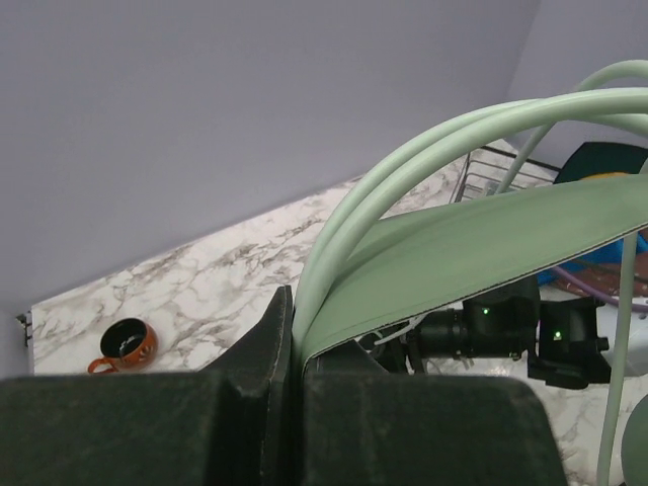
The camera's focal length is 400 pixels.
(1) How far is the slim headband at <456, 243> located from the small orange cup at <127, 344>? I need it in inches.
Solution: 27.3 inches or so.
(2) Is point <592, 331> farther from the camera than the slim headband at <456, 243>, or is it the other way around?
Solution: That would be point <592, 331>.
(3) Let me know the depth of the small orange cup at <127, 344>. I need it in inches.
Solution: It's about 26.0 inches away.
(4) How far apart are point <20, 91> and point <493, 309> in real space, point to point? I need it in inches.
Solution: Just about 24.7 inches.
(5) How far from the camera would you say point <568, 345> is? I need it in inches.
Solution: 15.1 inches.
